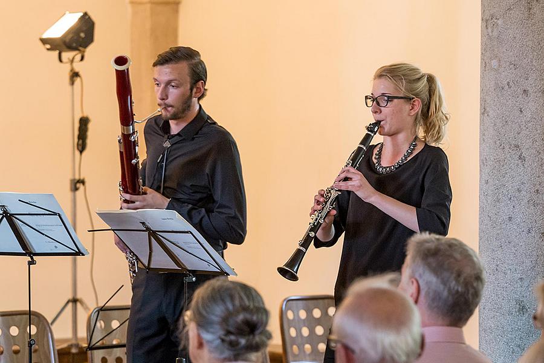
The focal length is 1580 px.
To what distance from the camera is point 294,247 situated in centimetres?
1091

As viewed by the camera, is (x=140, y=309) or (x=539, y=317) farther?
(x=140, y=309)

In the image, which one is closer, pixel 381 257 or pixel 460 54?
pixel 381 257

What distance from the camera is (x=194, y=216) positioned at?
6246mm

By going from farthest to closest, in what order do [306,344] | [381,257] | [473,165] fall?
[473,165]
[306,344]
[381,257]

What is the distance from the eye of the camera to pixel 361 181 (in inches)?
222

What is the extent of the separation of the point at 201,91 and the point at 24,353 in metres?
1.31

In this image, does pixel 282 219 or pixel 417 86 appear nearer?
pixel 417 86

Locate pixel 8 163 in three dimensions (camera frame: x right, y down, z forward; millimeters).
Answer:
(-1869, -126, 11219)

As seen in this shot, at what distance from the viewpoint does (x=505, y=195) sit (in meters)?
5.91

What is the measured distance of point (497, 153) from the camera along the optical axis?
596 centimetres

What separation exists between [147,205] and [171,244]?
408mm

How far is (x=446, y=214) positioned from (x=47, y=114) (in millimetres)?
6319

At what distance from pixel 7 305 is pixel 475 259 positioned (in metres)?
7.46

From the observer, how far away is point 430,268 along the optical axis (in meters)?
4.01

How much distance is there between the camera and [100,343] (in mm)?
7465

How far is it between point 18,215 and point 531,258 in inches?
75.9

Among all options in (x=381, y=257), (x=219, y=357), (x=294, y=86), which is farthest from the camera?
(x=294, y=86)

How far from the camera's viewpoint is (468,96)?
8.82 meters

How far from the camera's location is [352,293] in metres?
3.12

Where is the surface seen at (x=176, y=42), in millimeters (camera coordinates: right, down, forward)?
(-715, -1040, 11828)

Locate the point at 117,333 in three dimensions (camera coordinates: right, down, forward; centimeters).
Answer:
(-73, 72, 750)

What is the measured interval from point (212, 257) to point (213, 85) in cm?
630
